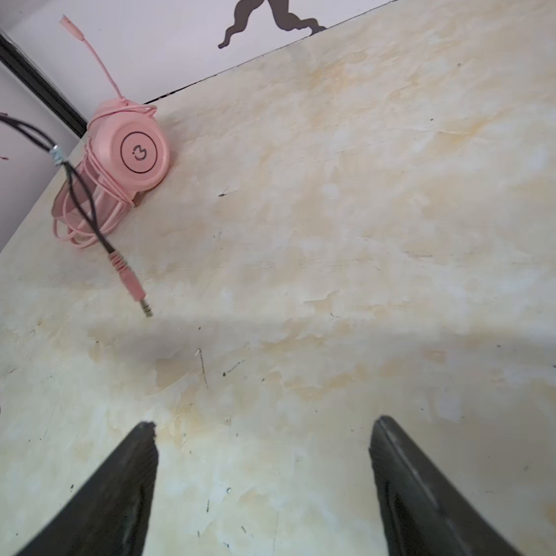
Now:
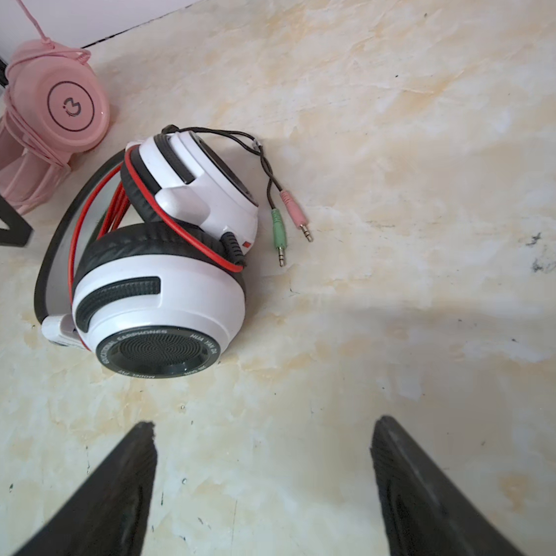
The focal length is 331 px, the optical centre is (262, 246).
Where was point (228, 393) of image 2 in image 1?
[271, 409]
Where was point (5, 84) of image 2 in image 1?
[81, 135]
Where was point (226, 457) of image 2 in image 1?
[269, 469]
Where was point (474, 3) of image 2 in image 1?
[506, 52]
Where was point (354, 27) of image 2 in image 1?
[390, 77]
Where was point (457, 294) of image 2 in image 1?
[495, 321]
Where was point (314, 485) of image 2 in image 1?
[353, 501]
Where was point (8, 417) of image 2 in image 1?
[72, 423]
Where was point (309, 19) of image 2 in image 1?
[349, 72]
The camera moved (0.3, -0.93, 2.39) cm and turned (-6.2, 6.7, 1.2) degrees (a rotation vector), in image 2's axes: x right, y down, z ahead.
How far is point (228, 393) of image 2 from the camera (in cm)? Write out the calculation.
In image 1: (271, 409)
Lens distortion: small, but non-square pixels can throw off triangulation
Estimated depth ≈ 21.7 cm
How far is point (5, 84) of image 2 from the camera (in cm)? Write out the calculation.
In image 1: (81, 135)
Lens distortion: small, but non-square pixels can throw off triangulation
Estimated depth ≈ 73.4 cm
